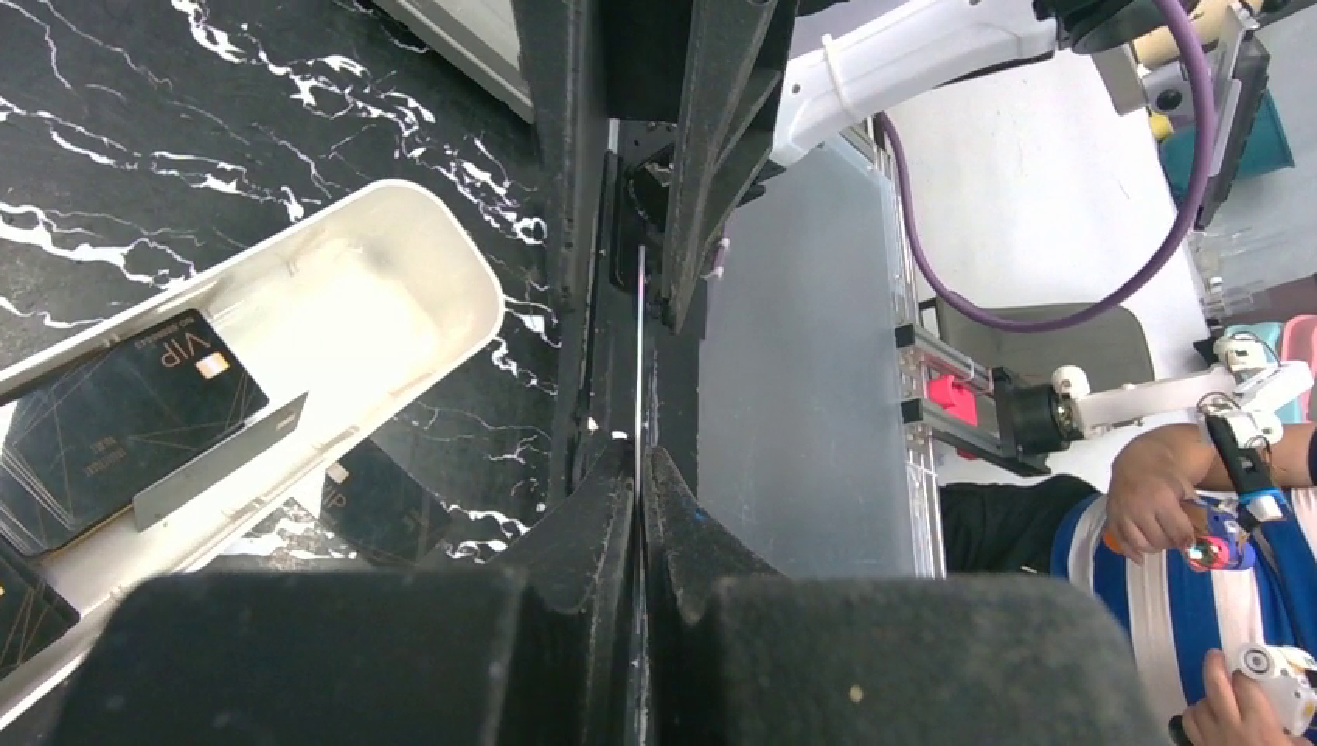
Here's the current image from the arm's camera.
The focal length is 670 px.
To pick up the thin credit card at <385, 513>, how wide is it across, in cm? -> 5.0
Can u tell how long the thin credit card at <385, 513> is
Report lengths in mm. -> 77
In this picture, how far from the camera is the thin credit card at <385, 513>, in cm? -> 39.7
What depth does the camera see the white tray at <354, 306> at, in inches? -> 16.2
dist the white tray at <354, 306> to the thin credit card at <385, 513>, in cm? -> 12.8
